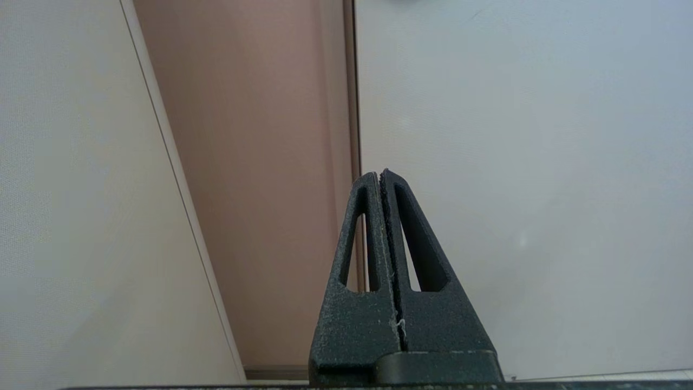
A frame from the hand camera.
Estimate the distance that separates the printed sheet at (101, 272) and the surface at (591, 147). I can't see the printed sheet here.
Looking at this photo, what's the depth of the door at (514, 135)? 52.9 cm from the camera.
